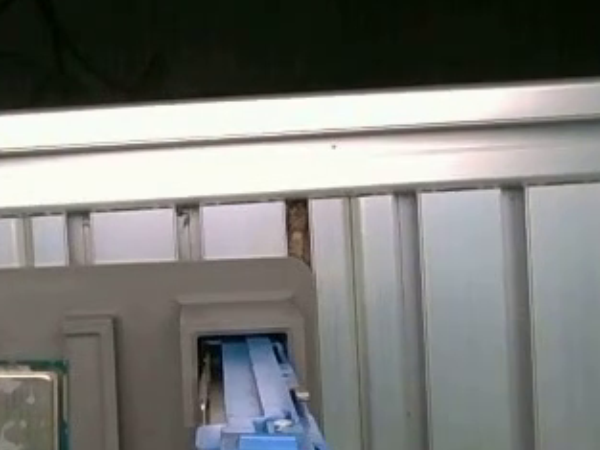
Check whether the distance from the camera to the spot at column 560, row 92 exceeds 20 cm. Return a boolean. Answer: True
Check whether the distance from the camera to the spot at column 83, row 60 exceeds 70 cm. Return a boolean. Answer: True
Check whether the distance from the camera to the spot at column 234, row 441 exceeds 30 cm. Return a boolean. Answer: False
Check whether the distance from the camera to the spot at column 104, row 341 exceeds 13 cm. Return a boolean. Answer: True
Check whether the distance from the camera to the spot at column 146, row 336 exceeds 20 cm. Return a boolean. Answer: True
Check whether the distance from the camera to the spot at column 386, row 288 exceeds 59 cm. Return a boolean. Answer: False
